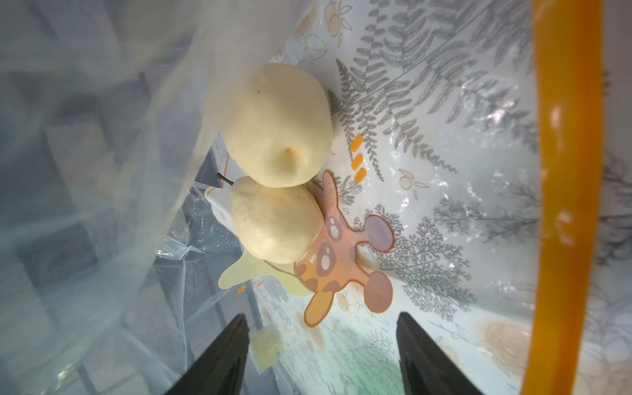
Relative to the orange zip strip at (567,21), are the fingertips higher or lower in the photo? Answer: lower
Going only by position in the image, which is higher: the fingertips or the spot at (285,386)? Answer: the fingertips
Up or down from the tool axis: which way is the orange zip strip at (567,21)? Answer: up
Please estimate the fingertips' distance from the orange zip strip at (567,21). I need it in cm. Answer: 12.8
